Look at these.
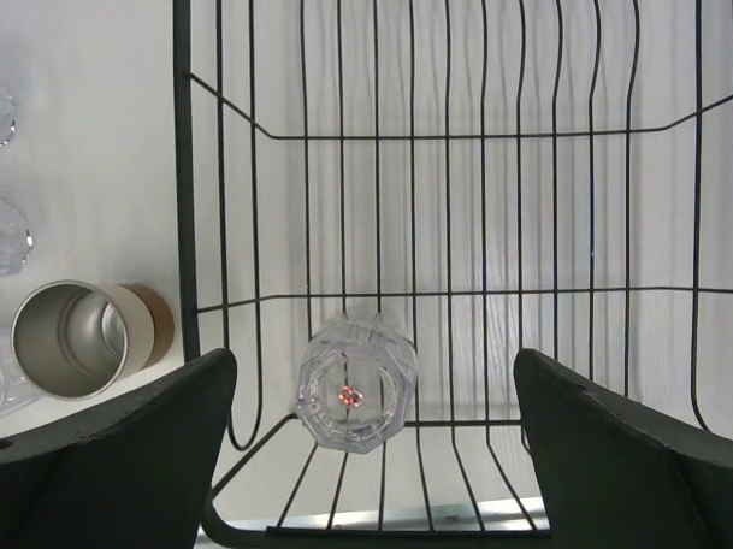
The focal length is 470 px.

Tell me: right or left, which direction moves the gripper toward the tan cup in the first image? left
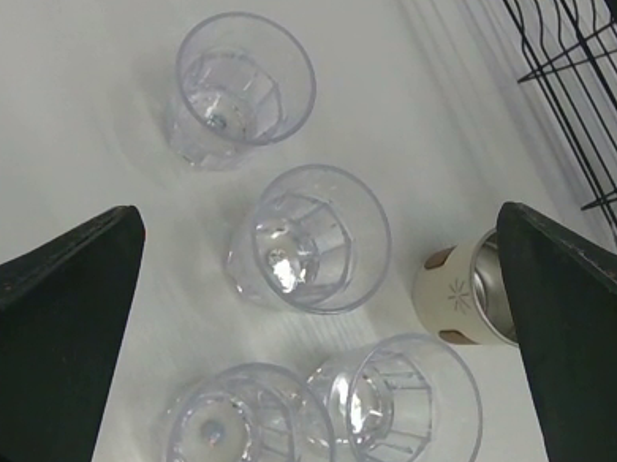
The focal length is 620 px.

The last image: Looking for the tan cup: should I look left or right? right
